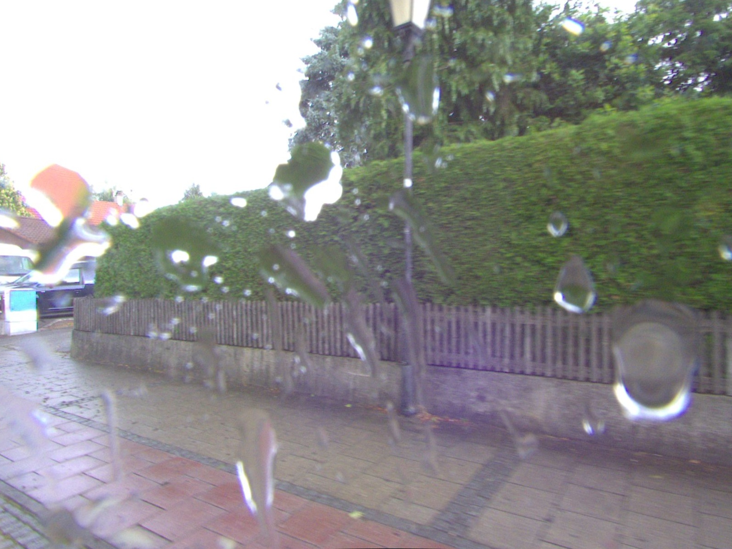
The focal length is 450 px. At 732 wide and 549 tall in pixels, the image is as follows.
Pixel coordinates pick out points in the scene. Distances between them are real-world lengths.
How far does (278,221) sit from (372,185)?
4.67ft

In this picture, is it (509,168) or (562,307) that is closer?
(562,307)

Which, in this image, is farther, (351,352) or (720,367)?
(351,352)

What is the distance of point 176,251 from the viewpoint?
685 centimetres

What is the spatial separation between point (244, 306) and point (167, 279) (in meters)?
1.90

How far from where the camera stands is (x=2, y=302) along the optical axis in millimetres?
12814

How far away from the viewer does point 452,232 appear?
418 cm

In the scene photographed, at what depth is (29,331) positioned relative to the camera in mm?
12931

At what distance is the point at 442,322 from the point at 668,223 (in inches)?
81.6

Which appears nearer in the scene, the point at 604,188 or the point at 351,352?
the point at 604,188

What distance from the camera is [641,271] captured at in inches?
129

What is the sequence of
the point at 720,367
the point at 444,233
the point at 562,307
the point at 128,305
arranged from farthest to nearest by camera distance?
the point at 128,305 > the point at 444,233 > the point at 562,307 > the point at 720,367

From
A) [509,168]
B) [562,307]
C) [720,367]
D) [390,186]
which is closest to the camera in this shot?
[720,367]

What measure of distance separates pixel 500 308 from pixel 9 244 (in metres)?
20.2

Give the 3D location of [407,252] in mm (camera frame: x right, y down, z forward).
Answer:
(411, -205, 4345)

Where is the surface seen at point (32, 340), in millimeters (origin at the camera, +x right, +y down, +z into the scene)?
(-8058, 1547, 11290)

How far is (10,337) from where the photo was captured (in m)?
12.0

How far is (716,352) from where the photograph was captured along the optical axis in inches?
121

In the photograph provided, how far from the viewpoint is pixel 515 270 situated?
12.8ft

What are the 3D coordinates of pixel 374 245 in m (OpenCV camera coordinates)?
(0.09, -0.29, 4.77)

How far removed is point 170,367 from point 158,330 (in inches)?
26.2

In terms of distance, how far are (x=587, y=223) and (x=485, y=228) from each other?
852 millimetres

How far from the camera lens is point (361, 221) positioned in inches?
192
